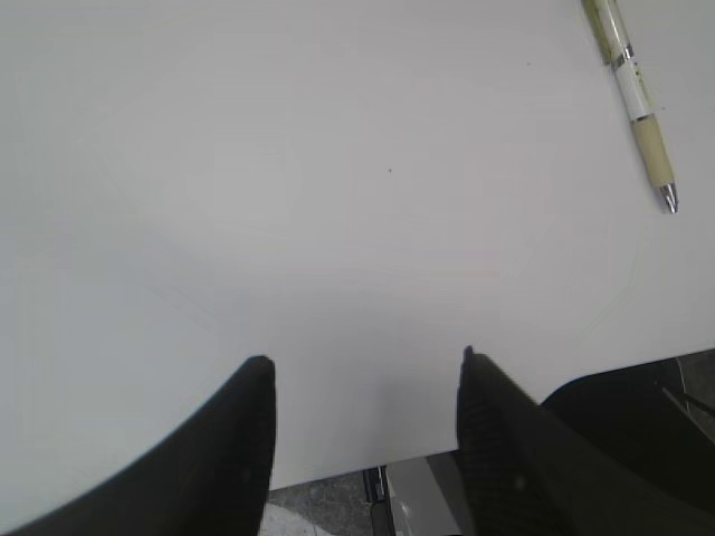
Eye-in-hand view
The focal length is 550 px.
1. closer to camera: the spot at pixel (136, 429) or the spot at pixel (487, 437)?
Looks like the spot at pixel (487, 437).
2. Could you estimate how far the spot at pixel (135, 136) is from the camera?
Roughly 29.6 centimetres.
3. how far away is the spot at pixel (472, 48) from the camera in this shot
The depth is 30.6 centimetres.
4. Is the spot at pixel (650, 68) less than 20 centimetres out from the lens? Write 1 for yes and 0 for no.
0
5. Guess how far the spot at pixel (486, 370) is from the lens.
It's roughly 10.9 centimetres from the lens.
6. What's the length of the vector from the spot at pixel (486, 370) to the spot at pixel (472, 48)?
My estimate is 24.2 centimetres.
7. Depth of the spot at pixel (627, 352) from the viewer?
Looks like 30.8 centimetres.
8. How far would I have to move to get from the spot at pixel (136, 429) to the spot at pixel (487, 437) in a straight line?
Estimated: 24.8 centimetres.
